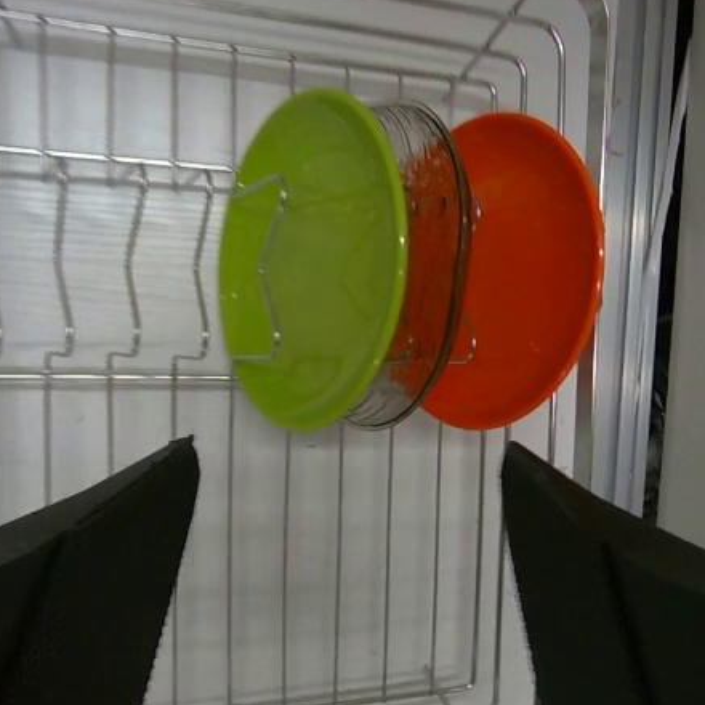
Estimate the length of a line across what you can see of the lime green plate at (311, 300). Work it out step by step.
Real span: about 14.4 cm
Opposite edges: (313, 90), (313, 428)
Span in the image = 428 - 90 = 338 px
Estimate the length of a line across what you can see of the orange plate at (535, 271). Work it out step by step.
Real span: about 13.4 cm
Opposite edges: (503, 424), (537, 120)
Span in the image = sqrt((537 - 503)^2 + (424 - 120)^2) = 306 px
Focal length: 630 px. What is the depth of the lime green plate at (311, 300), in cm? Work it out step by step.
Depth = focal length * real span / span in the image = 630 * 14.4 / 338 = 26.8 cm
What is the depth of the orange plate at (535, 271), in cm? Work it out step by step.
Depth = focal length * real span / span in the image = 630 * 13.4 / 306 = 27.6 cm
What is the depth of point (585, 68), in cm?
40.0
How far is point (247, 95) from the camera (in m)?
0.345
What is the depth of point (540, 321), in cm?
27.2
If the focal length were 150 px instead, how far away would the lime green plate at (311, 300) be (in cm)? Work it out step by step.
Depth = focal length * real span / span in the image = 150 * 14.4 / 338 = 6.4 cm
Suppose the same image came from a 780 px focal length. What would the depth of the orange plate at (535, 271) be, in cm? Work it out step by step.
Depth = focal length * real span / span in the image = 780 * 13.4 / 306 = 34.2 cm
